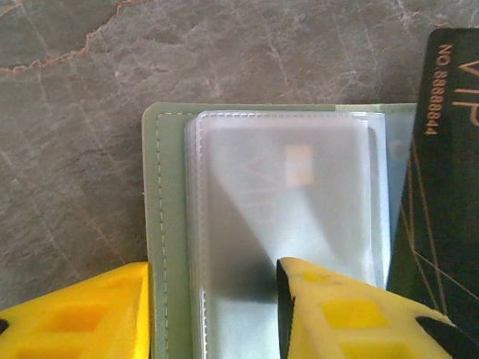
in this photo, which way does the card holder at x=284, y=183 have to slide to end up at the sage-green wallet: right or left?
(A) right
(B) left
B
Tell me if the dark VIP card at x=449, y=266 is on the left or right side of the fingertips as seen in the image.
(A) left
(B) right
B
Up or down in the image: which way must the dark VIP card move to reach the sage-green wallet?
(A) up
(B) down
A
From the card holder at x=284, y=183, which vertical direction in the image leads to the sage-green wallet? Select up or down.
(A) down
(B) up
B
